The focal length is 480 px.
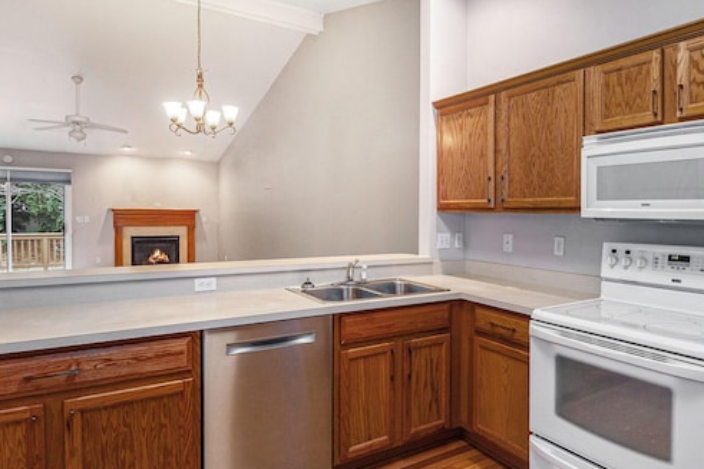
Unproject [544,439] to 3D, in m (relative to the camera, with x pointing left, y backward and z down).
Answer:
(-0.83, -2.02, 0.88)

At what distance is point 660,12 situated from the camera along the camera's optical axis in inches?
88.0

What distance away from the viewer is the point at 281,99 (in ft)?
20.9

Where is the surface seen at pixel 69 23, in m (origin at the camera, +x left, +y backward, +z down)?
(2.89, -5.09, -2.16)

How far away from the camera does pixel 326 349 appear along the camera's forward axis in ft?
7.37

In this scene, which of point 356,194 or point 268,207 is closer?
point 356,194

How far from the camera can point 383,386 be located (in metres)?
2.40

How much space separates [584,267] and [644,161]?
794 mm

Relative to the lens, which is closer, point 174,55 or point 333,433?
point 333,433

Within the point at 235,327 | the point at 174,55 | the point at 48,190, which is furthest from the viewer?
the point at 48,190

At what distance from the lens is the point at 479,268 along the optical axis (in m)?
3.25

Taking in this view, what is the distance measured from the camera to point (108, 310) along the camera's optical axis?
2145mm

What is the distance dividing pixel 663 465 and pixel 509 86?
6.30ft

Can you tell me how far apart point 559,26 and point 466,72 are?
0.71 m

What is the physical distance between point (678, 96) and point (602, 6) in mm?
930

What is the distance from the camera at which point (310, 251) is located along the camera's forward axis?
543cm

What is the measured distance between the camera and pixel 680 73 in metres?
1.85

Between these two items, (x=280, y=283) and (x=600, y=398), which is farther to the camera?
(x=280, y=283)

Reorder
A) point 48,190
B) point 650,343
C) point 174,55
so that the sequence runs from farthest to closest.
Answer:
point 48,190, point 174,55, point 650,343

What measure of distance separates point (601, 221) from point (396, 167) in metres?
1.90

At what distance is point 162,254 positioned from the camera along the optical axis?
886cm

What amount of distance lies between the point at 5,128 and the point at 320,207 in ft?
17.2

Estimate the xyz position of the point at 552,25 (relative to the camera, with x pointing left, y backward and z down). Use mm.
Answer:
(-1184, -2778, -1232)
